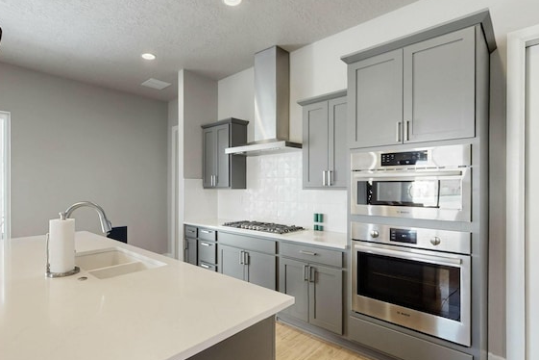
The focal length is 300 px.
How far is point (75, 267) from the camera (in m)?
1.519
